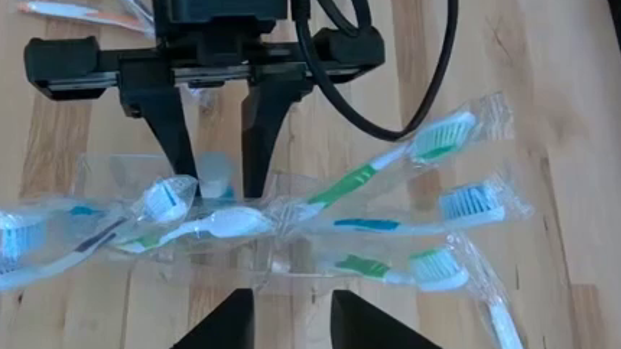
fingertips to the toothbrush at pixel (x=51, y=9), full move in tool frame pls
Give it in millimeters. A rough figure will do. Answer in JSON. Count right and up and forward as positive.
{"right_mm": -180, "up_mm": 91, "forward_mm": 342}

